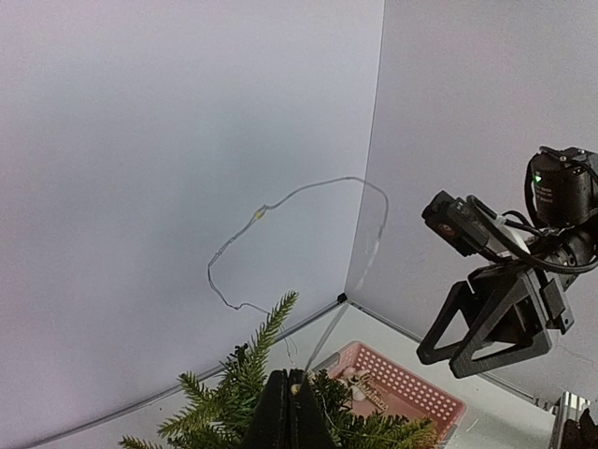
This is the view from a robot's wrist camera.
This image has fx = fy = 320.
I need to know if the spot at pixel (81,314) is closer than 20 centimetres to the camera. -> No.
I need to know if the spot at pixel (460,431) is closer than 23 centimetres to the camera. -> No.
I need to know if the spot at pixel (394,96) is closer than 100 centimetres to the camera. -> Yes.
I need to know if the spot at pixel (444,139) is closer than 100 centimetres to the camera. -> Yes.
